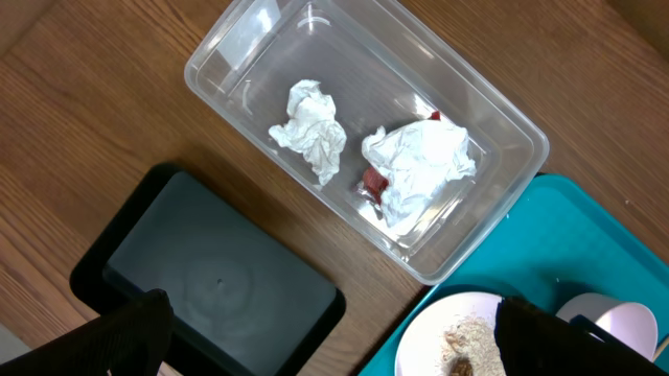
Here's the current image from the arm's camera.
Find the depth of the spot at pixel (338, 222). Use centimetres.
42.0 cm.
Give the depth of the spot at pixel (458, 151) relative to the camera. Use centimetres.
38.3 cm.
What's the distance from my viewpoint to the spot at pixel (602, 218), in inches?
16.6 in.
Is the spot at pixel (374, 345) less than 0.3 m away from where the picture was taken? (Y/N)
N.
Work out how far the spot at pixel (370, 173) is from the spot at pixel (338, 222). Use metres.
0.078 m.
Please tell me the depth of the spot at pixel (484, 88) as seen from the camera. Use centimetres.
32.0 cm.
